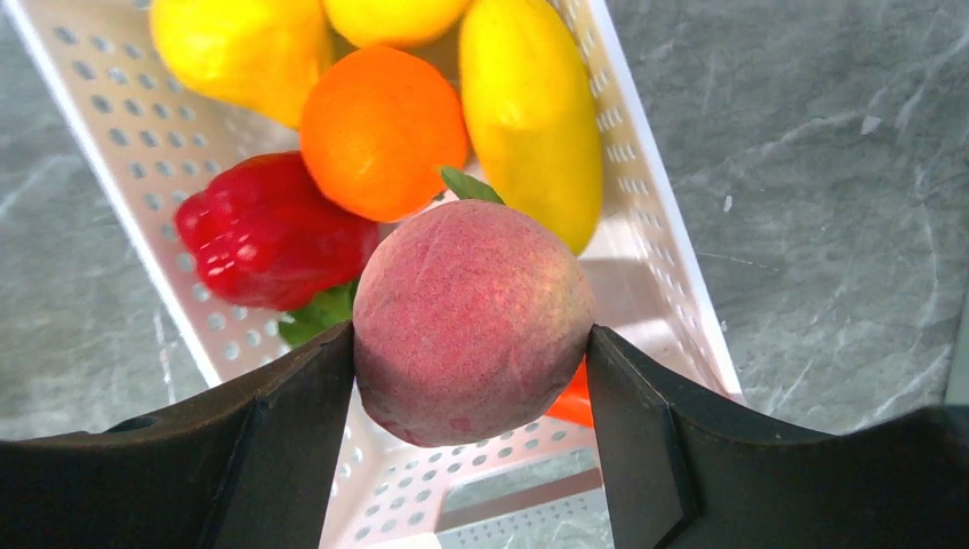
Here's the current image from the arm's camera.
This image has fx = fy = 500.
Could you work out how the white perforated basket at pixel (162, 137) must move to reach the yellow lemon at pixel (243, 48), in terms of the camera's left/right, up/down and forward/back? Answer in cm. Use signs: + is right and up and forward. [5.3, 3.0, -2.8]
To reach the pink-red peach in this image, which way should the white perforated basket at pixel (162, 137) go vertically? down
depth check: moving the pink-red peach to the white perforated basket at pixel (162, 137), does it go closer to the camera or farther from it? farther
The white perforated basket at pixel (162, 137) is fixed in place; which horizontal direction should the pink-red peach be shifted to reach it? left
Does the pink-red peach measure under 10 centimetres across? yes
